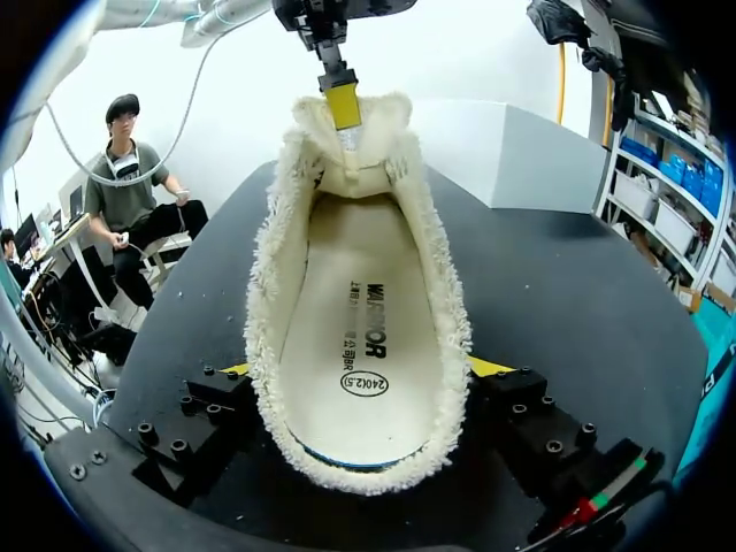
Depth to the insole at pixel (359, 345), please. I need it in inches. 3.8in
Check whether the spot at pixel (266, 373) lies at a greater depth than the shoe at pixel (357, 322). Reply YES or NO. NO
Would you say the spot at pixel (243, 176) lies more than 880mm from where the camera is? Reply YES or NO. YES
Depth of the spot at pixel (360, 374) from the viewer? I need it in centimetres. 8.6cm
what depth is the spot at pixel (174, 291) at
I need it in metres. 0.160m
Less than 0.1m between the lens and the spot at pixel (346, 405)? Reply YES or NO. YES
